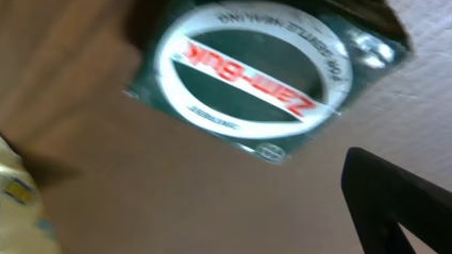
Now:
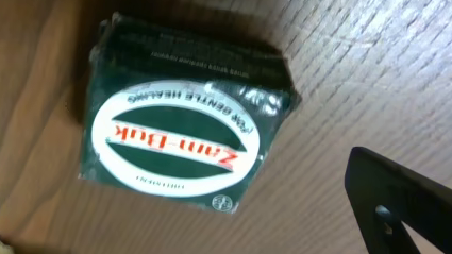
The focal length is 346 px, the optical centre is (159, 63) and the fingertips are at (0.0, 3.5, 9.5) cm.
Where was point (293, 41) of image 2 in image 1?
out of view
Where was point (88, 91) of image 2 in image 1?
out of view
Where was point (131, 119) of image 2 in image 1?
[212, 41]
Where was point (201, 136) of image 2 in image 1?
[280, 77]
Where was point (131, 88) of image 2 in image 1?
[229, 4]
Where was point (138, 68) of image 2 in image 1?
out of view
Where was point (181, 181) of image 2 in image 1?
[237, 120]
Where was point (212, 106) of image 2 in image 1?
[312, 44]
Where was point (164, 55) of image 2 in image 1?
out of view
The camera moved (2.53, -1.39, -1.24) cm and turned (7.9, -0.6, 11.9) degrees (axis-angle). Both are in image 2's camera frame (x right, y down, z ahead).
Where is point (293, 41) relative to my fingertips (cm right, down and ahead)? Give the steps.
In image 1: out of view, so can't triangulate
Estimated depth ≈ 11.7 cm
Right of the camera = (x - centre x) · depth / focal length = (293 - 159) · 11.7 / 346 = 4.5 cm
Down from the camera = (y - centre y) · depth / focal length = (41 - 63) · 11.7 / 346 = -0.7 cm
From the fingertips = (right, down, depth) - fingertips = (4.5, -0.7, 11.7) - (0.0, 3.5, 9.5) = (4.5, -4.2, 2.2) cm
Between the fingers? no
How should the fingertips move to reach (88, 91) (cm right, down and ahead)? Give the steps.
In image 1: out of view, so can't triangulate
Estimated depth ≈ 11.0 cm
Right of the camera = (x - centre x) · depth / focal length = (88 - 159) · 11.0 / 346 = -2.3 cm
Down from the camera = (y - centre y) · depth / focal length = (91 - 63) · 11.0 / 346 = 0.9 cm
From the fingertips = (right, down, depth) - fingertips = (-2.3, 0.9, 11.0) - (0.0, 3.5, 9.5) = (-2.3, -2.6, 1.5) cm
Between the fingers? no
